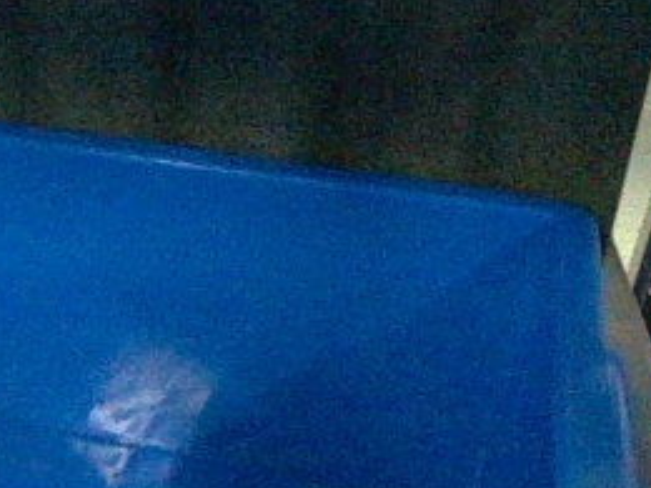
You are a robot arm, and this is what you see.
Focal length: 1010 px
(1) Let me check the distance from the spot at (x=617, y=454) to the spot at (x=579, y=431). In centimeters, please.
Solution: 1.3 centimeters
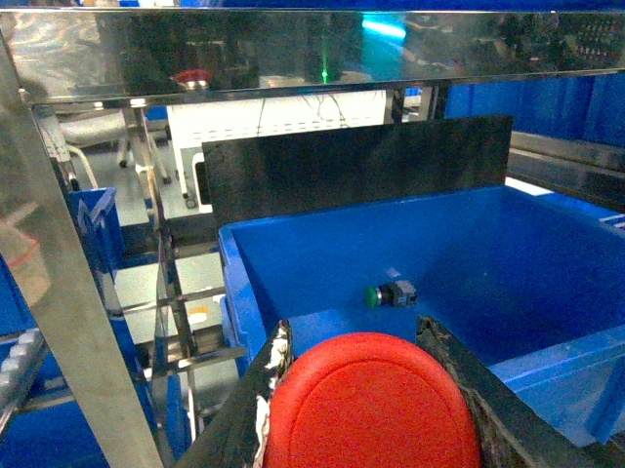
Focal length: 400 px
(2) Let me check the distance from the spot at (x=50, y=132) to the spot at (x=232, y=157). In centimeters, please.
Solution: 31.6 centimeters
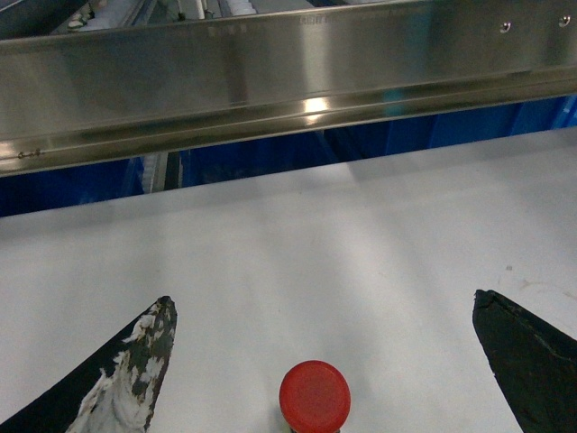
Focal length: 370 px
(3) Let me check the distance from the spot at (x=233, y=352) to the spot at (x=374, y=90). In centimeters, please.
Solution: 24.7 centimeters
